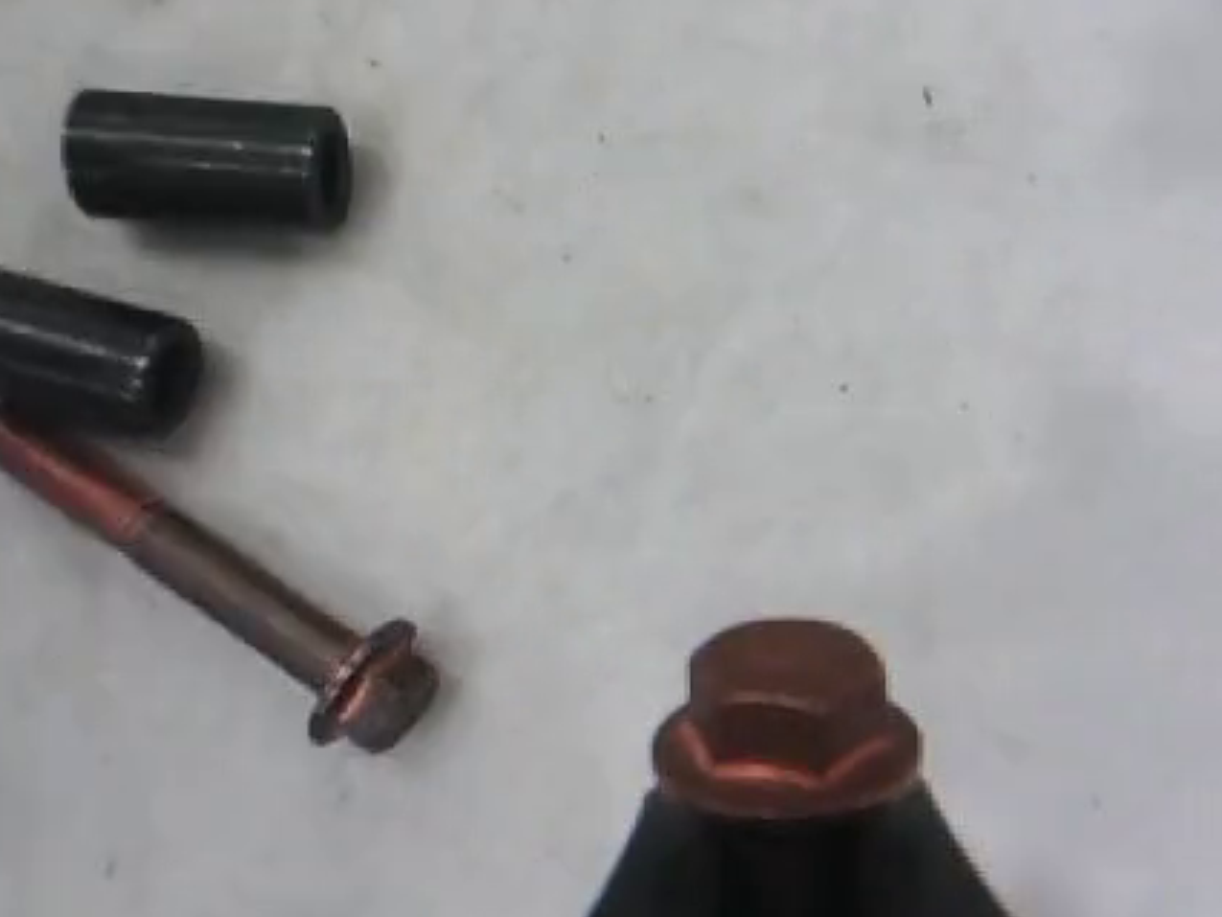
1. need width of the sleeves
Roughly 0.016 m.
